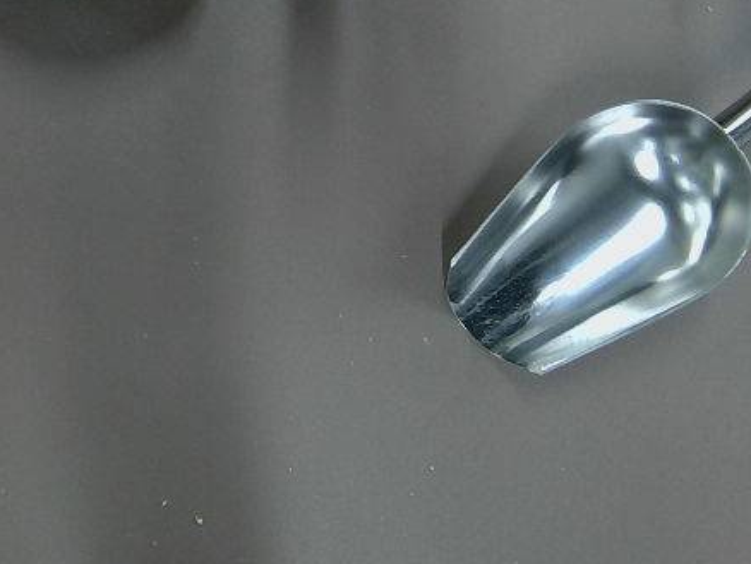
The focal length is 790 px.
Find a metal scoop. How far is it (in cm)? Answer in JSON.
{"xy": [631, 218], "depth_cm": 38.0}
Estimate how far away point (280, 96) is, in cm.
40.8
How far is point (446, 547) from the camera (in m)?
0.39
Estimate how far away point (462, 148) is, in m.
0.41
